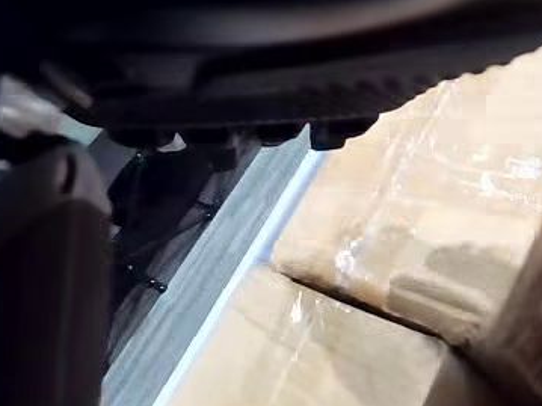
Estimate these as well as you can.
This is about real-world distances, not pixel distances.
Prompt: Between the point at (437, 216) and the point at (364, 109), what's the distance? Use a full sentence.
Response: Measured point to point, the point at (437, 216) and the point at (364, 109) are 20.4 cm apart.

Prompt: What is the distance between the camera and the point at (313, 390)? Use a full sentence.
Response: The photo places the point at (313, 390) at a depth of 24.6 cm.

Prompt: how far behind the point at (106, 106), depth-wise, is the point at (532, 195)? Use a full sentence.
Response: The difference in camera distance, the point at (532, 195) minus the point at (106, 106), is 17.6 cm.

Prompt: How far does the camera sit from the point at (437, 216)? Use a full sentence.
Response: The distance from the camera to the point at (437, 216) is 26.8 cm.

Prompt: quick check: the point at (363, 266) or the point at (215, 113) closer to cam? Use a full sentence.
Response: Comparing how far the point at (363, 266) and the point at (215, 113) are from the camera, the nearer is the point at (215, 113).

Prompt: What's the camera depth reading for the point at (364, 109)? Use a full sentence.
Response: Seen from the camera, the point at (364, 109) lies at a depth of 7.9 cm.

